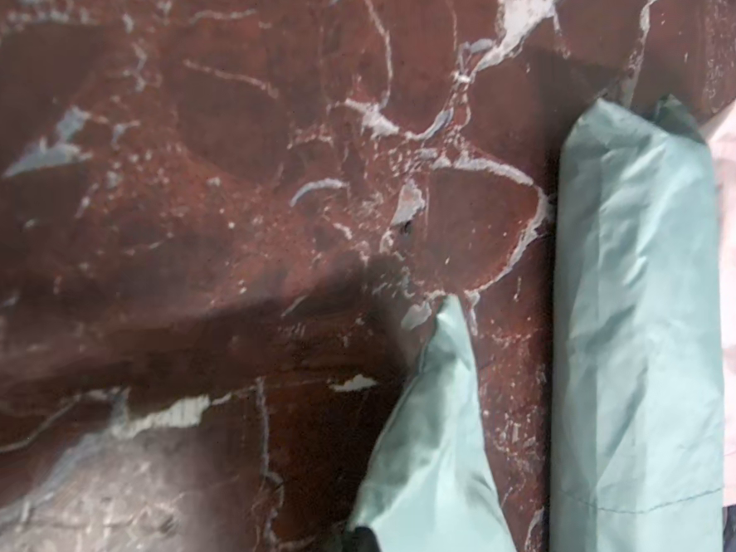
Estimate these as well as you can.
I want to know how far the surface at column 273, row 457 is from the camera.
14.0 cm.
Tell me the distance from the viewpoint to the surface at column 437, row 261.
17.2 cm.
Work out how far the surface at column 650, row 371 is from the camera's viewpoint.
19.9 cm.
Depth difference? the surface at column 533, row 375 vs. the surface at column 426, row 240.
5.0 cm.
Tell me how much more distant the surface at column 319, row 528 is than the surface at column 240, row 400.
2.3 cm.
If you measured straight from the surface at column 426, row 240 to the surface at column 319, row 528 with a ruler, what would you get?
8.1 cm.
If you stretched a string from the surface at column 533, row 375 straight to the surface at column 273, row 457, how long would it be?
11.6 cm.
